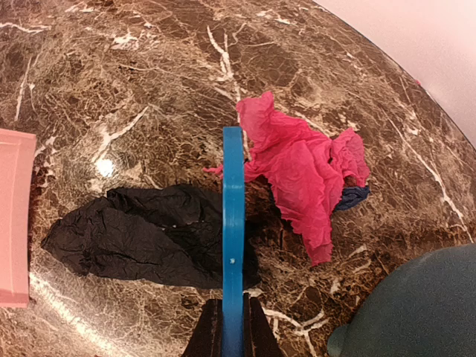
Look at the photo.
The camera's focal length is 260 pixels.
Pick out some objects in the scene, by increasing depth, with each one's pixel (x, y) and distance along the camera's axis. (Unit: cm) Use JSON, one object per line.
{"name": "pink crumpled cloth", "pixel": [306, 170], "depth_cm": 18.4}
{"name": "black crumpled cloth", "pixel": [172, 235], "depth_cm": 18.6}
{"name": "dark blue crumpled cloth", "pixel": [351, 196], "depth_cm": 20.4}

